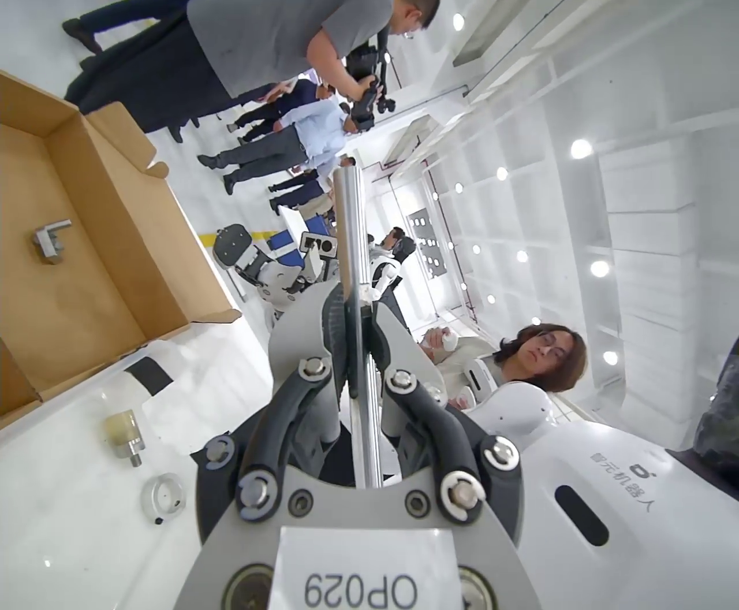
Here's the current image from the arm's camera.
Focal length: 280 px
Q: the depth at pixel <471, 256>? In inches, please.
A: 232.5
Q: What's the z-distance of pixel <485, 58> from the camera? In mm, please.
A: 3387
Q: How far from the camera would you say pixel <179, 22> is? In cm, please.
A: 74.0
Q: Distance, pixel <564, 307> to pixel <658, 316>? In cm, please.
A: 134.8
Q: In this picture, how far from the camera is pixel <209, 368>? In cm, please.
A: 49.2
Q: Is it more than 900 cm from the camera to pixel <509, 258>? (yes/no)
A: No.
